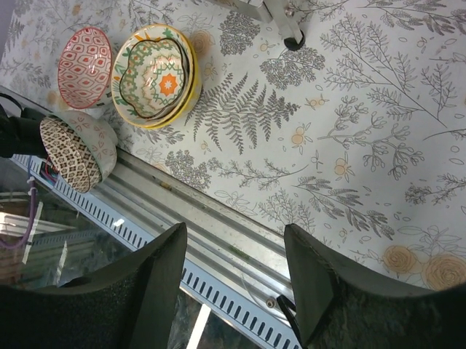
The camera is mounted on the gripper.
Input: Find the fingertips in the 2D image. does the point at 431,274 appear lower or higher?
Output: The point at 431,274 is lower in the 2D image.
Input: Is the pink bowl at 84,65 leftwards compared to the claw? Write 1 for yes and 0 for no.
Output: 1
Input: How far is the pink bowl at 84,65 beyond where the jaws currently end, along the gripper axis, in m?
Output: About 0.324 m along the axis.
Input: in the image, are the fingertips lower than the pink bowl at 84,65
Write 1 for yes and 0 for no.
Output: 1.
